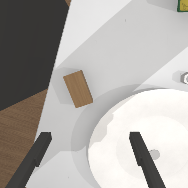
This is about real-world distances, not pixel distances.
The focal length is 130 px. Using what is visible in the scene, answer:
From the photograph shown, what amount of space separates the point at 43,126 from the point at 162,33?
0.283 metres

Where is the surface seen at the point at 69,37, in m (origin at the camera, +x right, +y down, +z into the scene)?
(-0.042, -0.098, 0.223)

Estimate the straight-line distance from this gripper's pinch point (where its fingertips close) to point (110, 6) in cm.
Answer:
20.2

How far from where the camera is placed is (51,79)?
0.243 meters

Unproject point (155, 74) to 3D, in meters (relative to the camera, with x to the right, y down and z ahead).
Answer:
(0.112, -0.036, 0.229)

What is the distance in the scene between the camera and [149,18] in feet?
0.683

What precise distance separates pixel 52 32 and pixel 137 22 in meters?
0.726

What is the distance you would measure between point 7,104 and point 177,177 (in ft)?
2.258

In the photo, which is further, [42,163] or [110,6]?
[42,163]

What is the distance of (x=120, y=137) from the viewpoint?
259 millimetres

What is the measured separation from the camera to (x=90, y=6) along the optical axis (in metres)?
0.210

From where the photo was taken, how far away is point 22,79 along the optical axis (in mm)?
654

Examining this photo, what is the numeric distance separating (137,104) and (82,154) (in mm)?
161

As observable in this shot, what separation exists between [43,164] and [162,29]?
14.10 inches

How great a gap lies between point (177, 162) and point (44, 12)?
786 mm

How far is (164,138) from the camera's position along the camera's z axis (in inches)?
9.99

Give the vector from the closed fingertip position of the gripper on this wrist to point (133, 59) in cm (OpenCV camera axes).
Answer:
(7.5, -11.0, 7.2)

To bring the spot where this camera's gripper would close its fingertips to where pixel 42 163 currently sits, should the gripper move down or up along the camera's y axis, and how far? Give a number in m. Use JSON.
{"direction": "down", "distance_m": 0.105}

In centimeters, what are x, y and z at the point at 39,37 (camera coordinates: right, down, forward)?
(-28.4, -29.0, 67.5)

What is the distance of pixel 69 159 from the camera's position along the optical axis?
283 millimetres

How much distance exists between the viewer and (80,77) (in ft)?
0.724

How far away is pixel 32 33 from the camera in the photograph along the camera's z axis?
1.986ft

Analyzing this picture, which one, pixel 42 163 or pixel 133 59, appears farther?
pixel 42 163
